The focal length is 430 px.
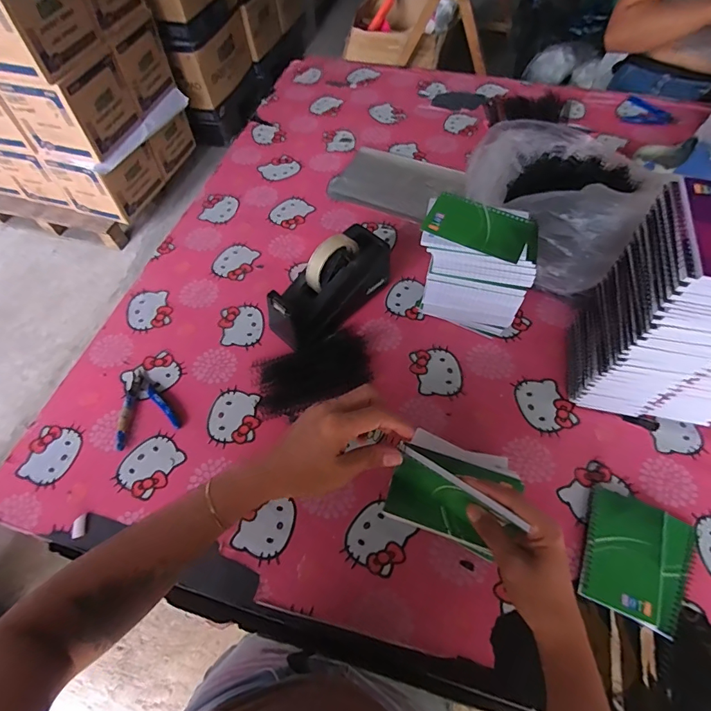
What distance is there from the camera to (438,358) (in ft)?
2.19

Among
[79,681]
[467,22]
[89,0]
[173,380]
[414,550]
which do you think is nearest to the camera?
[414,550]

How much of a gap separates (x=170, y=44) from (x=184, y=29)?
113 mm

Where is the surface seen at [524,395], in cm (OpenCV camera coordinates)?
(24.7, 5.9, 63.0)

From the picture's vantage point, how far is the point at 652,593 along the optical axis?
1.595 ft

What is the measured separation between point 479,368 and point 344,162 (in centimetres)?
57.5

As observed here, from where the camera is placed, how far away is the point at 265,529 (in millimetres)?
543

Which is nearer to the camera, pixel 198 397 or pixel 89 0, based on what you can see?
pixel 198 397

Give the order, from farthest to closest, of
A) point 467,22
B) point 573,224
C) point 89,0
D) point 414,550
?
point 467,22 > point 89,0 > point 573,224 > point 414,550

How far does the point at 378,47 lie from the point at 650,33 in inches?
61.56

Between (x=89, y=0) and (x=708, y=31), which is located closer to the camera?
(x=708, y=31)

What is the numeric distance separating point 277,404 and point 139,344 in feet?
0.87

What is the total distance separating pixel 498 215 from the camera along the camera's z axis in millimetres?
576

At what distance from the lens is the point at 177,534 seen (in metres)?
0.37

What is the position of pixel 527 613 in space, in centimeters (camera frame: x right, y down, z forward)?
(14.5, 21.8, 36.4)

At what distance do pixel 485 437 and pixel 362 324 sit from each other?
0.26 meters

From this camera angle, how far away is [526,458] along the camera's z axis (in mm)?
577

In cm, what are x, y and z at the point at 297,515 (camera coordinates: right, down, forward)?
(-7.4, 20.4, 55.1)

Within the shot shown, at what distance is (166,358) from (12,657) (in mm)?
429

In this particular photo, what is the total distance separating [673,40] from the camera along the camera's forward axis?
89.2 centimetres

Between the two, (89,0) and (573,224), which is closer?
(573,224)

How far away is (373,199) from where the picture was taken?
34.23 inches

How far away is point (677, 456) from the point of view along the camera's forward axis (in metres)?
0.58
